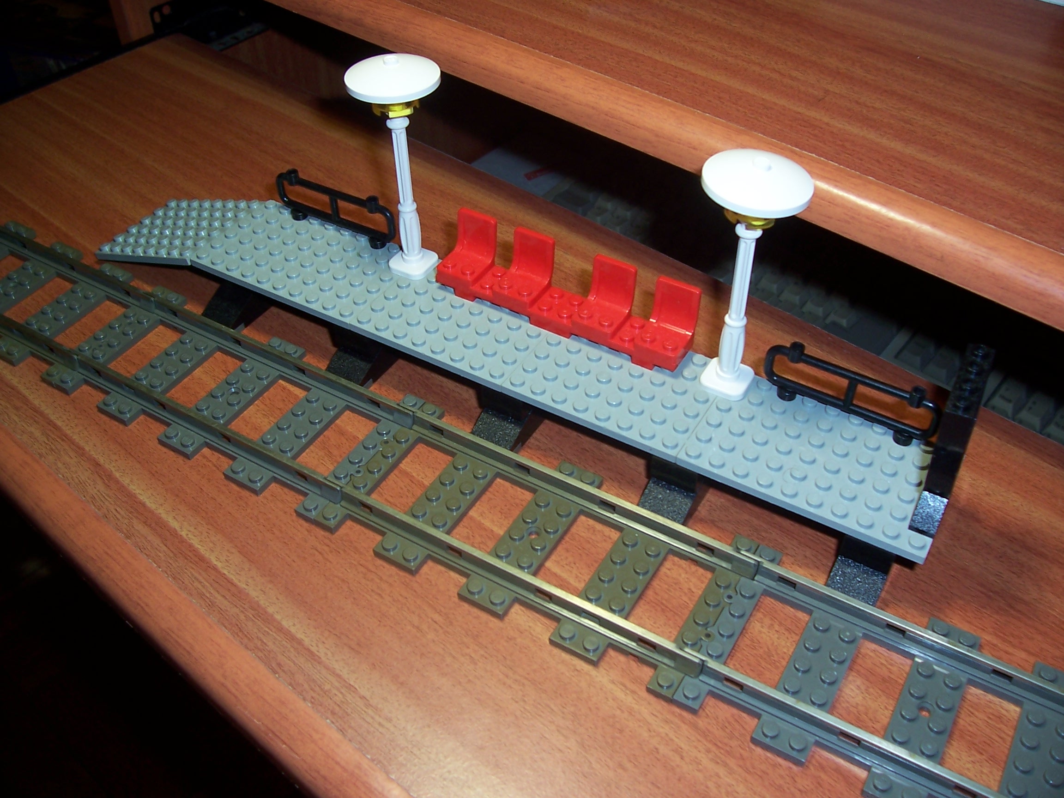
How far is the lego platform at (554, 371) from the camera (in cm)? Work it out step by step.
Endpoints: (147, 216), (916, 505)
Actual size ≈ 30.2 cm
Size in the image = √((916 - 147)² + (505 - 216)²) = 822 px
Focal length ≈ 1040 px
Depth = focal length · actual size / size in the image = 1040 · 30.2 / 822 = 38.2 cm
